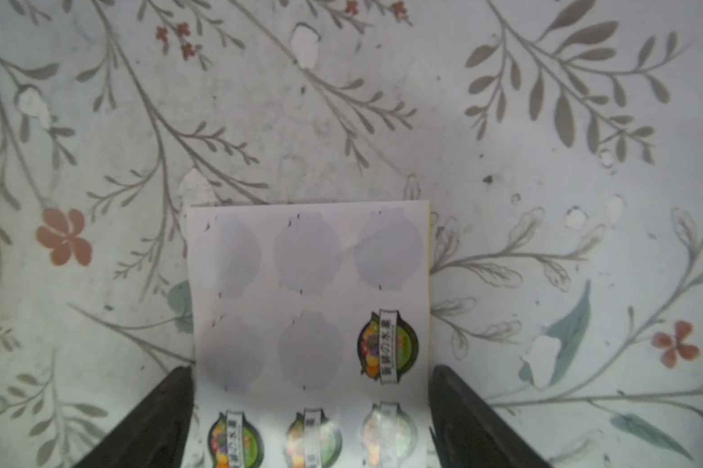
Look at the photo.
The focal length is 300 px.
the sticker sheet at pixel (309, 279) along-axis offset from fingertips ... 1.1 cm
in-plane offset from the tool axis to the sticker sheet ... Left by 0.3 cm; up by 2.9 cm
